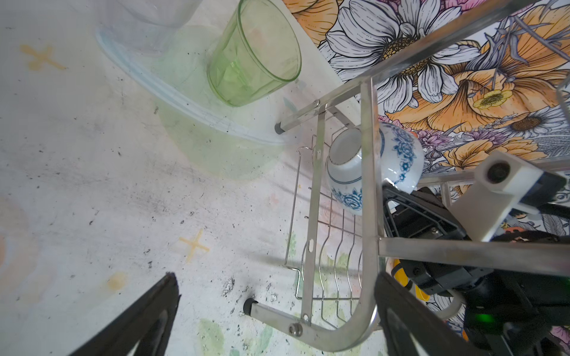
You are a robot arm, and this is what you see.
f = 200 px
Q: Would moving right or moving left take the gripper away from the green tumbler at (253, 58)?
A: right
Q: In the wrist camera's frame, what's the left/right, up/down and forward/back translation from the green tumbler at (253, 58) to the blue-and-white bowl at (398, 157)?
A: right by 14.8cm, down by 8.1cm and forward by 2.9cm
